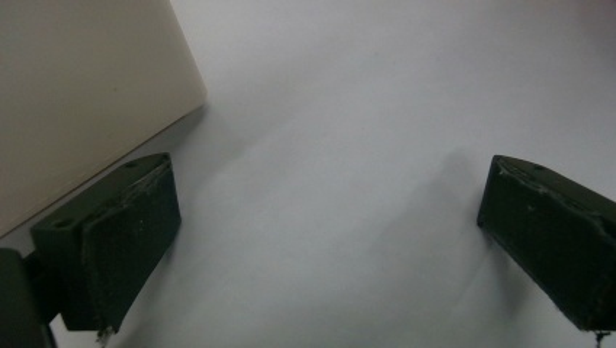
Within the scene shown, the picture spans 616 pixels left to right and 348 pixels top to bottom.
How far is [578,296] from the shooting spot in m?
0.060

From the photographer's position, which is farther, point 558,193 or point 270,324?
point 270,324

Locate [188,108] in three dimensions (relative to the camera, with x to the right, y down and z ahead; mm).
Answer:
(-40, -22, 106)

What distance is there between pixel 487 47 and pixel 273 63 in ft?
0.287

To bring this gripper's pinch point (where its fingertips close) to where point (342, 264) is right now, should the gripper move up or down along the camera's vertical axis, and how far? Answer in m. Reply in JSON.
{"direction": "down", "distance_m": 0.024}

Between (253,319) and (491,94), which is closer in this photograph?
(253,319)

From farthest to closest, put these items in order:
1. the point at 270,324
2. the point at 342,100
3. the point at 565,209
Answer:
the point at 342,100 → the point at 270,324 → the point at 565,209

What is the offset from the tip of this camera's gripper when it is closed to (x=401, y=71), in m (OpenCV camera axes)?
(0.026, -0.042, 0.010)

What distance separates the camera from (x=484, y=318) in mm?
87

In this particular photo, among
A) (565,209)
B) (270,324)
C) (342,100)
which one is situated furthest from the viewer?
(342,100)

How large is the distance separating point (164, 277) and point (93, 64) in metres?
0.058

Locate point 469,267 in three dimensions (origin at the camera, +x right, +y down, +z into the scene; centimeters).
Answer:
(4.8, 2.8, 9.2)

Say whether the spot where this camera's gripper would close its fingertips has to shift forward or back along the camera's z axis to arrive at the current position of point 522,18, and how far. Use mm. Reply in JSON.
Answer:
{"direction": "forward", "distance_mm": 24}

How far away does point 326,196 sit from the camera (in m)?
0.100

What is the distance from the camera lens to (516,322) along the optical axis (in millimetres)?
87

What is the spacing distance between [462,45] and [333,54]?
0.054m

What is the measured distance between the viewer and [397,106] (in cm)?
11.5

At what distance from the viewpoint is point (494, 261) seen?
0.305ft

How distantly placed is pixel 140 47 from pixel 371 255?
84 mm

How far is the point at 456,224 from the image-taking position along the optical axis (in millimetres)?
98

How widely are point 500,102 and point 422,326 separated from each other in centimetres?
8.6

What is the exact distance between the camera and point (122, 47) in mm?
76

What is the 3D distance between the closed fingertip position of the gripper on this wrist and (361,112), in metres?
0.026

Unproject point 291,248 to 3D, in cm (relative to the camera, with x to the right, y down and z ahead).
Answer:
(-0.5, 2.2, 9.3)

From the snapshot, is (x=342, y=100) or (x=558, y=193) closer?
(x=558, y=193)

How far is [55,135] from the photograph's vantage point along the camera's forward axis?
0.079 metres
